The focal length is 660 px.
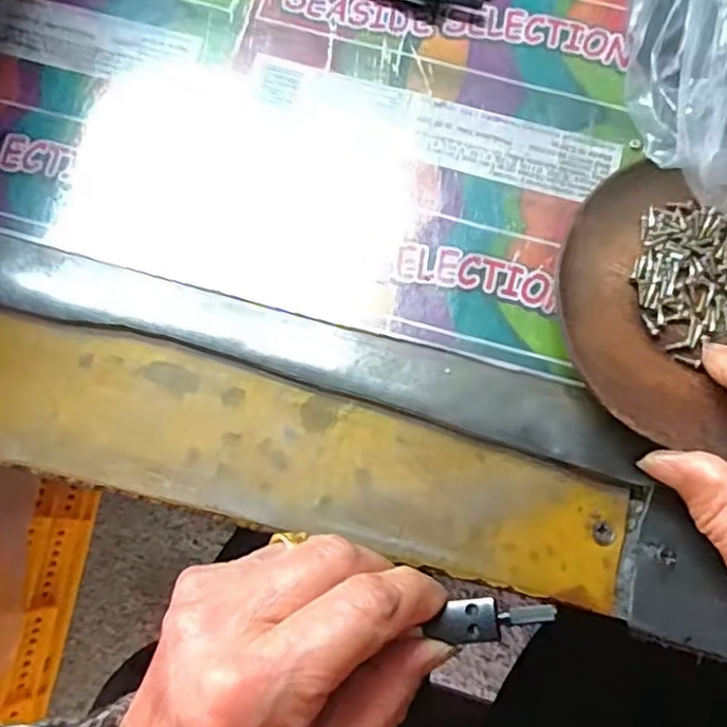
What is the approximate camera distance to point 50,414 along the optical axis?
0.246 metres

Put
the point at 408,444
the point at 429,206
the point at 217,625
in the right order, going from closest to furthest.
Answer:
the point at 217,625, the point at 408,444, the point at 429,206

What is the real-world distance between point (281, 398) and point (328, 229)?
0.223 ft

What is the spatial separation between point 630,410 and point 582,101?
0.133 meters

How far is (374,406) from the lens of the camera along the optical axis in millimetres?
243

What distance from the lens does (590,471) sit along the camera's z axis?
235mm

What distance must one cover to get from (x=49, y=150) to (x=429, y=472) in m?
0.198

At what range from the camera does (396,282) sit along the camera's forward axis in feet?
0.832

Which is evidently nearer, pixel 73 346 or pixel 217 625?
pixel 217 625

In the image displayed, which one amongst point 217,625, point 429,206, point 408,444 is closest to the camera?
point 217,625

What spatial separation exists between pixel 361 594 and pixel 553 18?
0.248 meters

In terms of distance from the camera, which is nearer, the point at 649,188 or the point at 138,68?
the point at 649,188

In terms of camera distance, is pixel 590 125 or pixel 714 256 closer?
pixel 714 256

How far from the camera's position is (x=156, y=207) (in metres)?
0.263

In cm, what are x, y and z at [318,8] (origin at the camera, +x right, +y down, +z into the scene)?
(-1.8, -14.9, 29.1)

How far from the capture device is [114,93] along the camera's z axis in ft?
0.919

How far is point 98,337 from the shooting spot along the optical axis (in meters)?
0.254

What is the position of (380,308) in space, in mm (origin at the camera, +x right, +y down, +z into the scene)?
(7, -20, 251)

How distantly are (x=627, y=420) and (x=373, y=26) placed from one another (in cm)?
19.3

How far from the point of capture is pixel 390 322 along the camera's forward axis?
0.249 m

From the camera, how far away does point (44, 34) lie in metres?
0.288

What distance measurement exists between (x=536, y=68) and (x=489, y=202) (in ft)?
0.213

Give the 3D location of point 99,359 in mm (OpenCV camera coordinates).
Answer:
(-98, -1, 253)
